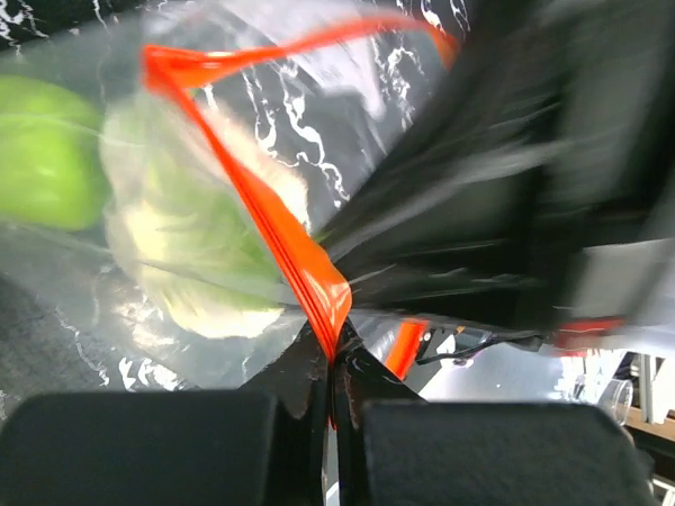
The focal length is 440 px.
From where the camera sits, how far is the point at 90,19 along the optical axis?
280 mm

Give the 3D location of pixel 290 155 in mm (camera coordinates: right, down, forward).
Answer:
(-41, -85, 388)

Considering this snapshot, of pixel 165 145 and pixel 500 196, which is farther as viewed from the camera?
pixel 165 145

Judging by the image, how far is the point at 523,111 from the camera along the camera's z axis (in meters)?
0.09

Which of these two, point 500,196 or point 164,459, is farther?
point 500,196

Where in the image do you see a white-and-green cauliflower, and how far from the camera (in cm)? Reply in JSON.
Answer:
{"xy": [187, 253], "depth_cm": 32.5}

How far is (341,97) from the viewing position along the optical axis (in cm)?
41.8

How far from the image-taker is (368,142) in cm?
44.6

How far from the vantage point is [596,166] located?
0.282ft

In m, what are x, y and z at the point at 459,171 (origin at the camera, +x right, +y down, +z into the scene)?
(0.028, -0.018, 0.099)

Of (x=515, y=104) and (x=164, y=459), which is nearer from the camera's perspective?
(x=164, y=459)

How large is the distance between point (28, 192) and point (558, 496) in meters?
0.32

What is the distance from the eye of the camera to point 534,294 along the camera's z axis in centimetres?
11.6

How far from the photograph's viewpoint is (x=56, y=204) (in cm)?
27.6

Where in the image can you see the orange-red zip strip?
(273,219)

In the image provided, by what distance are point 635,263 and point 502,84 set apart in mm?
48

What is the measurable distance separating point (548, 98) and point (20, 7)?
1.005 ft

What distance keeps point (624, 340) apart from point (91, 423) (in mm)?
120

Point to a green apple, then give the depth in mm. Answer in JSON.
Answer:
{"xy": [28, 152], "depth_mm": 263}

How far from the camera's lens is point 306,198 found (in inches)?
15.89
